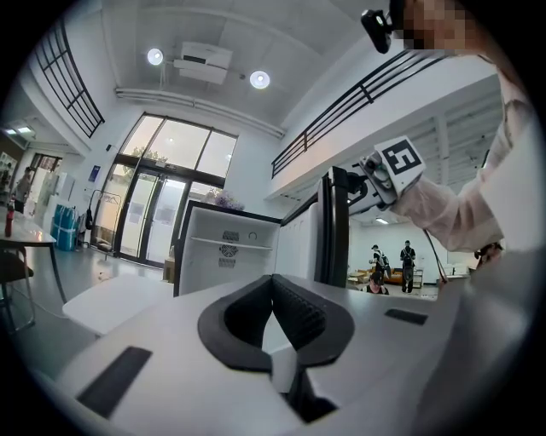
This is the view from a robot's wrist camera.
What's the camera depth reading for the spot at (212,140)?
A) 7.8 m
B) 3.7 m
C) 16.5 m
B
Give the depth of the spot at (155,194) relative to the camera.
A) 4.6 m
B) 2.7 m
B
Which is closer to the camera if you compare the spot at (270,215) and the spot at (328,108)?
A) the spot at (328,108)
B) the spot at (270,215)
A
